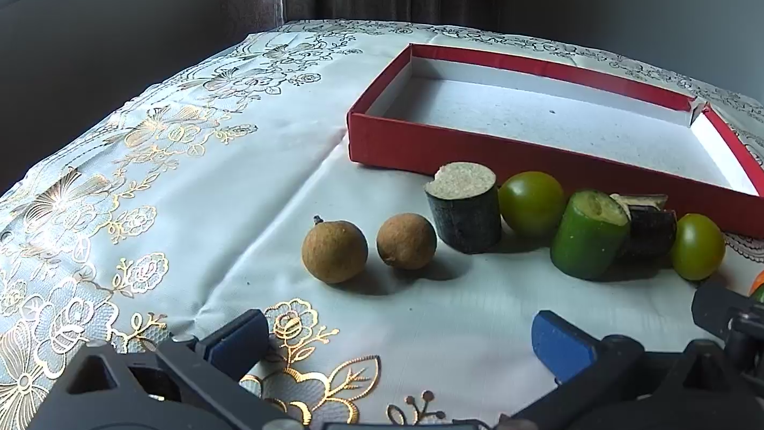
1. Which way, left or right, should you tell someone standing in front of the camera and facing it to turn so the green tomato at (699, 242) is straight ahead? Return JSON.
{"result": "left"}
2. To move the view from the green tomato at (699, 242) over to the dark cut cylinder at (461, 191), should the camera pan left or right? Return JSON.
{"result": "left"}
